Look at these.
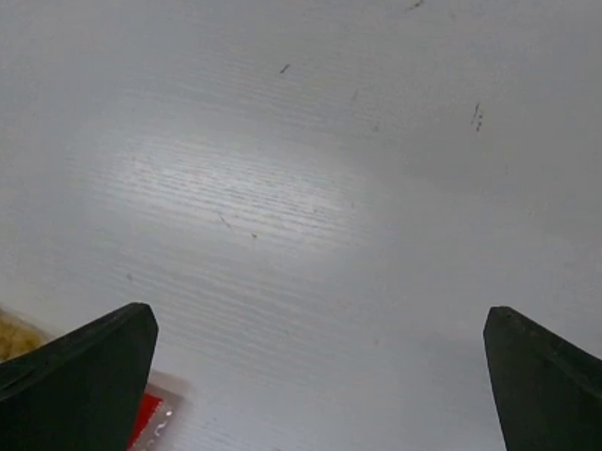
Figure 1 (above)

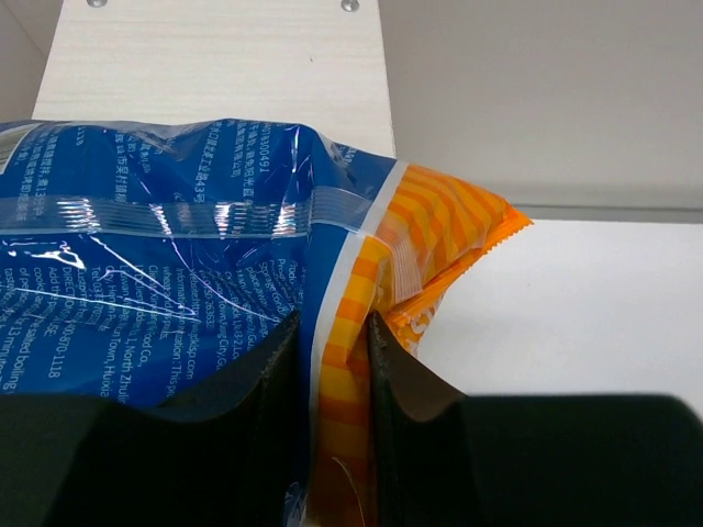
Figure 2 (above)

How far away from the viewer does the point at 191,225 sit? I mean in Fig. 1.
About 14.4 in

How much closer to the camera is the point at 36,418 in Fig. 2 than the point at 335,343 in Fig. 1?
12.0 in

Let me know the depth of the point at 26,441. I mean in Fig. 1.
About 3.7 in

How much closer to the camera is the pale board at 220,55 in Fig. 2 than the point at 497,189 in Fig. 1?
2.5 in

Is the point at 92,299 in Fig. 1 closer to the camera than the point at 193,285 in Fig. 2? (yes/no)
No

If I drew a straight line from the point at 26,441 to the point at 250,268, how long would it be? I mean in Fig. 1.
About 10.3 in

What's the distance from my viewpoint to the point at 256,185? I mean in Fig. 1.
About 14.0 in

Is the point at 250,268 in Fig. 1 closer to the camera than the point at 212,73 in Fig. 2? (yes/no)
No

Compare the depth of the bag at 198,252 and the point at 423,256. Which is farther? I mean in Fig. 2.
The bag at 198,252

